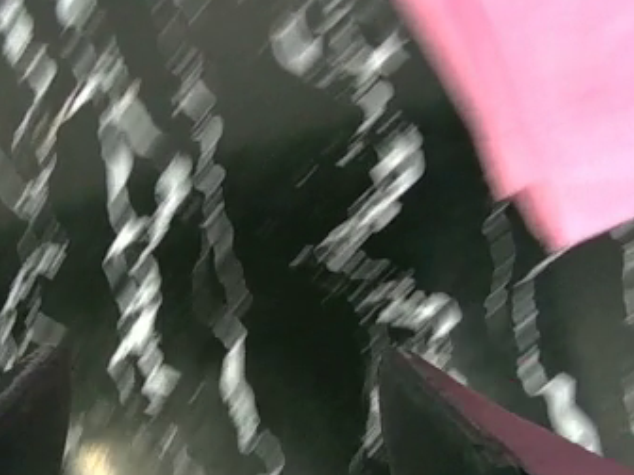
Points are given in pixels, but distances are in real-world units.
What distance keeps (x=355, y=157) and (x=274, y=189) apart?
0.041m

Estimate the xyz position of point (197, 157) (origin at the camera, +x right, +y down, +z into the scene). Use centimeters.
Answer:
(-5.8, -3.9, 35.5)

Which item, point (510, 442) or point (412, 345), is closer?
point (510, 442)

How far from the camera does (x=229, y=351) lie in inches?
13.74

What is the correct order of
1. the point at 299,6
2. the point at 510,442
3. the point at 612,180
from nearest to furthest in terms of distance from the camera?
the point at 510,442 < the point at 612,180 < the point at 299,6

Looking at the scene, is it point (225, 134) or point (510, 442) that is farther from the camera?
point (225, 134)

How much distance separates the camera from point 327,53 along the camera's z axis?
0.356m

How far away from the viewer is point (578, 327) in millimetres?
344

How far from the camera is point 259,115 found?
355 mm

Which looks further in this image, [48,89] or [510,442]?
[48,89]

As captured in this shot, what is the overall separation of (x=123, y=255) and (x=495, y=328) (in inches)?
7.01

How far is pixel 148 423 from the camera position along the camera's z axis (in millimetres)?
348

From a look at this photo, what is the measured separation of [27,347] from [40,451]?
25.2cm

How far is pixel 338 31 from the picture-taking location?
14.03 inches

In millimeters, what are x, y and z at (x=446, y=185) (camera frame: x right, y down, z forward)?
(58, -24, 350)

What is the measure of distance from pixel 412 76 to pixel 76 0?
0.169 meters

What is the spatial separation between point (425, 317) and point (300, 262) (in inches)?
2.46

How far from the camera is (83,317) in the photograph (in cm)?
35.3

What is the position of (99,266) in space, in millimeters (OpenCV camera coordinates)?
(-107, 14, 354)

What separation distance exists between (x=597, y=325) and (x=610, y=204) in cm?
5.4

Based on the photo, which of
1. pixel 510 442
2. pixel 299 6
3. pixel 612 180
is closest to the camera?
pixel 510 442

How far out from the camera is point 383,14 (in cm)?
35.6

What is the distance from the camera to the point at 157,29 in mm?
360
